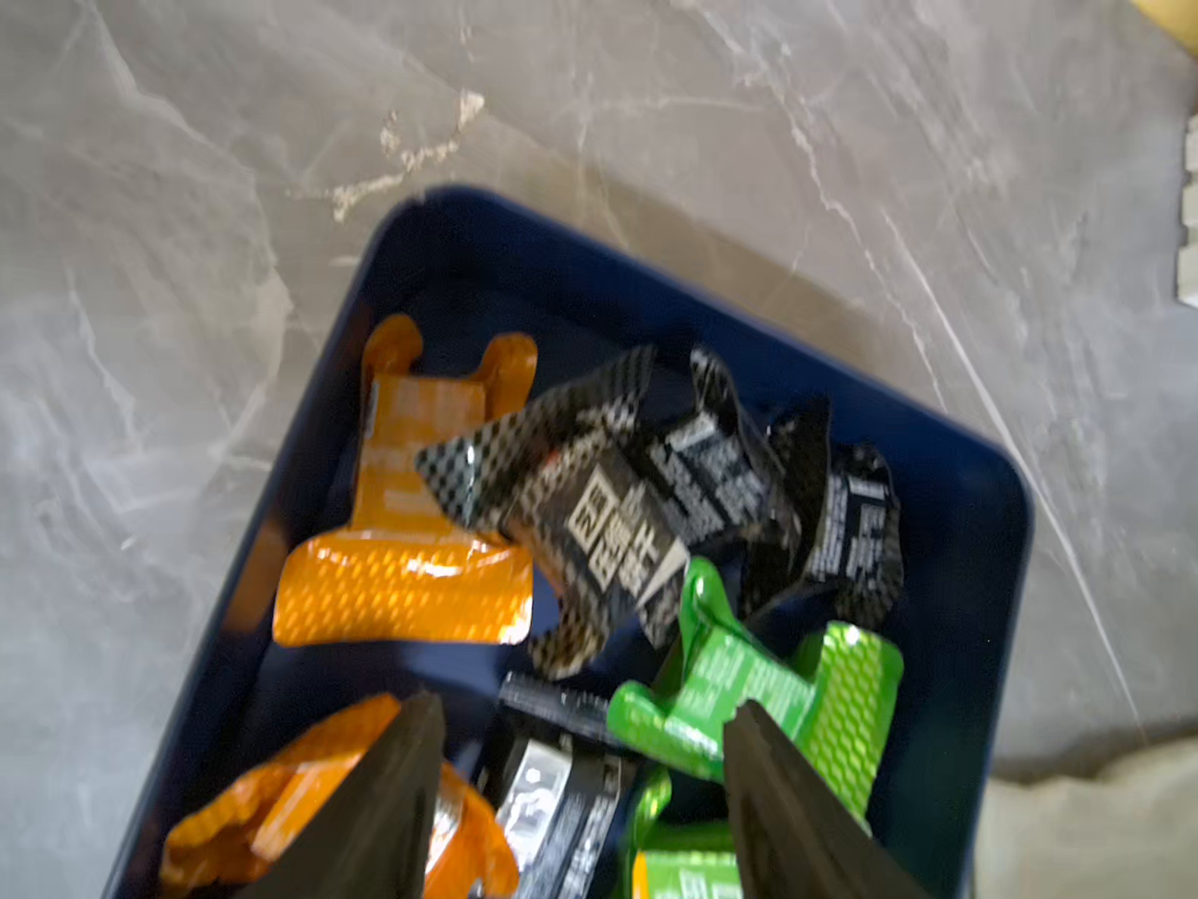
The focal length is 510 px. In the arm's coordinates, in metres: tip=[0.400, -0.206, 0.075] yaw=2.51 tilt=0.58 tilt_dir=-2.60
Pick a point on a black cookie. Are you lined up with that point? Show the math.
Black cookie: pixel (551, 794)
Where the gripper would land: (535, 652)
Gap right in the picture ≈ 0.006 m
Gap up in the picture ≈ -0.040 m
Picture right, in the arm's axes = (cos(yaw), sin(yaw)) = (cos(2.51), sin(2.51)) = (-0.807, 0.590)
Picture up, in the arm's axes = (-sin(yaw), cos(yaw)) = (-0.590, -0.807)
Move = gap right * picture right + gap up * picture up = 0.006 * (-0.807, 0.590) + (-0.040) * (-0.590, -0.807) = (0.019, 0.036) m
New position = tip + move = (0.400, -0.206) + (0.019, 0.036) = (0.419, -0.170) m
Distance to move = sqrt(0.019^2 + 0.036^2) = 0.041 m
Lined up (within 0.02 m)? 0.041 >= 0.02, so no
